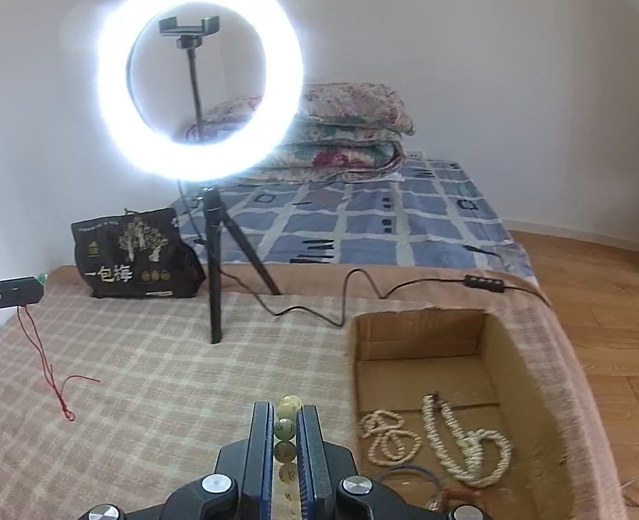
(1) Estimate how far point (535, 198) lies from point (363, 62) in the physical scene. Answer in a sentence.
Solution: The actual distance between point (363, 62) and point (535, 198) is close to 38.6 inches.
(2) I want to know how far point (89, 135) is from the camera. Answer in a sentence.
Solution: The image puts point (89, 135) at a depth of 30.2 inches.
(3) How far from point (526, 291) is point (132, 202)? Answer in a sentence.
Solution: distance from point (132, 202) to point (526, 291) is roughly 39.8 inches
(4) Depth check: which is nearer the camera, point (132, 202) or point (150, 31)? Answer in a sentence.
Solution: In the comparison between point (132, 202) and point (150, 31), the closer to the camera is point (150, 31).
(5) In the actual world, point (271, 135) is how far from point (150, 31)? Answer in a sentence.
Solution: As the crow flies, point (271, 135) to point (150, 31) is 8.1 inches.
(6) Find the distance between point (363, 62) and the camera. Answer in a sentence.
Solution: The estimated depth of point (363, 62) from the camera is 55.3 inches.
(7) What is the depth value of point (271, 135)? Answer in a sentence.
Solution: The range from the camera to point (271, 135) is 15.0 inches.
